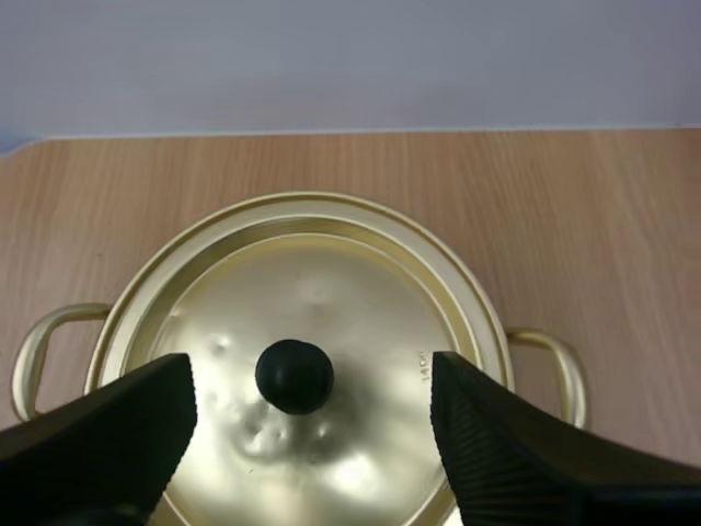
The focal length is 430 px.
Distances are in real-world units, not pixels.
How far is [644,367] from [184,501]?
9.72 inches

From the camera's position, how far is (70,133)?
0.29m

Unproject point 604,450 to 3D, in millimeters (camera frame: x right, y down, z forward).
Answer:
(36, 28, 63)

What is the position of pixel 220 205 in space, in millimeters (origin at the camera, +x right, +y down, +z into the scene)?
(-90, -37, 280)

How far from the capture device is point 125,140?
0.29 meters

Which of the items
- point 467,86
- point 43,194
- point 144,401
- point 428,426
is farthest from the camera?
point 43,194

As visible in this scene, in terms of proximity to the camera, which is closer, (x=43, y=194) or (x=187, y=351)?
(x=187, y=351)

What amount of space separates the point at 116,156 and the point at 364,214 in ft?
0.68

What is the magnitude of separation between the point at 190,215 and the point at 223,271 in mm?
112

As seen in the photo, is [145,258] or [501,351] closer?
[501,351]

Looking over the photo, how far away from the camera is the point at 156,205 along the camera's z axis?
0.925ft

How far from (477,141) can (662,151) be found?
125 millimetres

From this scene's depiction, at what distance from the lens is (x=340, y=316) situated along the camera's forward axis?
0.584 ft

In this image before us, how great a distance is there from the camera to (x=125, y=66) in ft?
0.75

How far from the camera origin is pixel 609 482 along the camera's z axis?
5.3cm

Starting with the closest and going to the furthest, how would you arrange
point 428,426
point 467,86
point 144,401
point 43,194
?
point 144,401 → point 428,426 → point 467,86 → point 43,194

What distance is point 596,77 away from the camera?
9.76 inches

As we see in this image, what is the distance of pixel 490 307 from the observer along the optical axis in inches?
6.85

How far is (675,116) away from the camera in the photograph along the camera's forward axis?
284 millimetres

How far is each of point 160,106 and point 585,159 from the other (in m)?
0.28

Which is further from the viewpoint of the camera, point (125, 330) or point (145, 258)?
point (145, 258)

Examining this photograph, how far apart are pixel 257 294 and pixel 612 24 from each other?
0.718 ft

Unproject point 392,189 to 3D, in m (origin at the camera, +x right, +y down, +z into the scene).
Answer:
(0.023, -0.048, 0.281)
